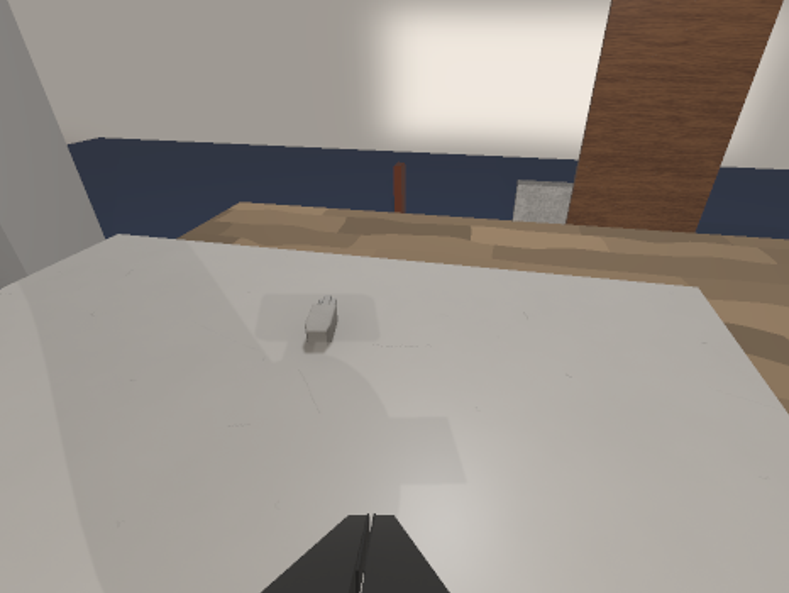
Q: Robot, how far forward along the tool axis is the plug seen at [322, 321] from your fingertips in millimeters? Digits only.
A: 171
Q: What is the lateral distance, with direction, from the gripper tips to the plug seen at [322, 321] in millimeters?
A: 46 to the left
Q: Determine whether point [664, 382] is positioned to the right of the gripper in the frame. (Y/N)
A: Y
